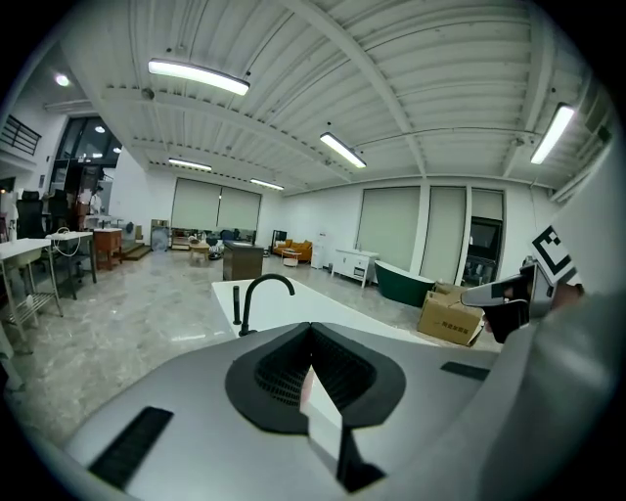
Give me the range from the camera to the spot at pixel 271,244. A rough figure will do.
6.5 meters.
Would you say the spot at pixel 406,205 sits under 2 meters away from the camera?
No.
Which sits in front relative to the camera, the spot at pixel 302,179 or the spot at pixel 438,218?
The spot at pixel 438,218.
